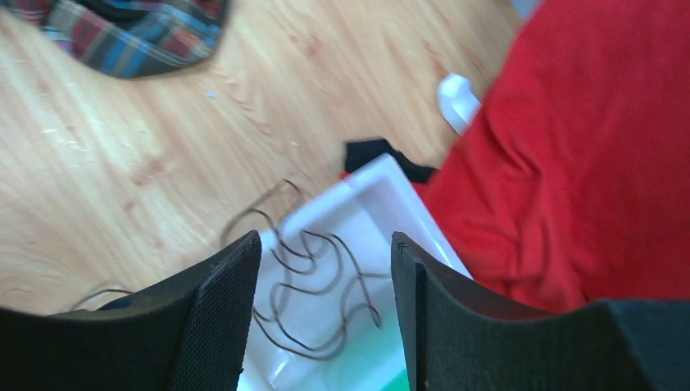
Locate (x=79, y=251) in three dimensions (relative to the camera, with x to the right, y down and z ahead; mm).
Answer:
(-196, 41, 256)

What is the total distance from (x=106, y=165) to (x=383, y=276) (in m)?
0.242

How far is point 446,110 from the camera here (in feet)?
1.120

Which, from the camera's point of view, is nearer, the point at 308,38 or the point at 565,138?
the point at 565,138

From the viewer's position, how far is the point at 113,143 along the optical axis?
0.902 ft

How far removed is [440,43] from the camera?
1.209 feet

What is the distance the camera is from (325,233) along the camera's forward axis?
300 millimetres

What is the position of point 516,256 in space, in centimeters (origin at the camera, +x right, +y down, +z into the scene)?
(13.4, 4.8, 27.6)

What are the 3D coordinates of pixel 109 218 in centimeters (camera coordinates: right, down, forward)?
(-18.0, 1.7, 26.5)

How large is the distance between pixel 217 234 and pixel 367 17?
255 millimetres

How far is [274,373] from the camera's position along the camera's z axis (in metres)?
0.271

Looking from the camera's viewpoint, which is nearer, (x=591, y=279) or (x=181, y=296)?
(x=181, y=296)

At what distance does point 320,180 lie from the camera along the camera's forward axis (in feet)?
1.017

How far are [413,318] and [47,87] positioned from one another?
12.85 inches

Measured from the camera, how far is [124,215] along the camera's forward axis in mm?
268

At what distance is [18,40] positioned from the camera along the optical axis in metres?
0.272

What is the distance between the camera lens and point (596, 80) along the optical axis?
26.4cm

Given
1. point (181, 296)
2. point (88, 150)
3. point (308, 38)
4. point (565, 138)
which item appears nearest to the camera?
point (181, 296)

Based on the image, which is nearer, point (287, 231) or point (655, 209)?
point (287, 231)

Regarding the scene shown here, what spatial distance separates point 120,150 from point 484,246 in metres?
0.298

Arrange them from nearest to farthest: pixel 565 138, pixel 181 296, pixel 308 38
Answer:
1. pixel 181 296
2. pixel 565 138
3. pixel 308 38

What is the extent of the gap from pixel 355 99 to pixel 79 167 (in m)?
0.235

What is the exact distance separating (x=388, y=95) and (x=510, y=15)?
0.191 metres
